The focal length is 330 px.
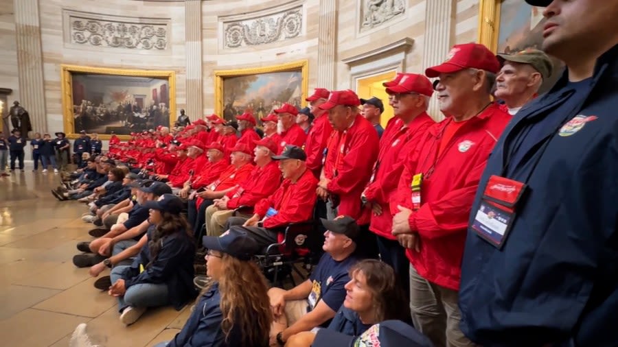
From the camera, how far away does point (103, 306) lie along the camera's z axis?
12.1 ft

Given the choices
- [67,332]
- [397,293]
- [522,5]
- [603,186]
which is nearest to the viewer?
[603,186]

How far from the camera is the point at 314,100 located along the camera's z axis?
18.0 feet

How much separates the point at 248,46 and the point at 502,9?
12.5 meters

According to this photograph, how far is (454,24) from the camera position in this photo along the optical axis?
6914 mm

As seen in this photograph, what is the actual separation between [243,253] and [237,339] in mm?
550

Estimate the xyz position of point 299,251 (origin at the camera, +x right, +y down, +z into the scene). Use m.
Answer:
(-0.11, 0.90, 3.77)

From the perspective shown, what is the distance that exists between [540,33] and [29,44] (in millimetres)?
20849

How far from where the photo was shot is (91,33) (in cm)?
1709

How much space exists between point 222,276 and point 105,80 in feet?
61.9

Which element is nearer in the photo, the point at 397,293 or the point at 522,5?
the point at 397,293

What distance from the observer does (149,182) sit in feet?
19.0

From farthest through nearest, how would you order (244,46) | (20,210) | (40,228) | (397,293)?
(244,46) → (20,210) → (40,228) → (397,293)

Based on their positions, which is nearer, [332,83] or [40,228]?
[40,228]

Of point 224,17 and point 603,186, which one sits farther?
point 224,17

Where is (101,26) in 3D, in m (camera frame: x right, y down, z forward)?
(-10.91, -7.74, 17.20)

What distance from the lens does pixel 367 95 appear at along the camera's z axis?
34.5 ft

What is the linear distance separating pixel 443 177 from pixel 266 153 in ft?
11.6

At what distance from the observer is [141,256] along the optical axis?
3793 millimetres

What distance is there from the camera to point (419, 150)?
86.0 inches

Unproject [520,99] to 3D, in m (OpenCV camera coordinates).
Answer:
(1.46, -0.52, 2.27)

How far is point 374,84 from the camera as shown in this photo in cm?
1044

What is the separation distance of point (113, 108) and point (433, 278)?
64.6 feet
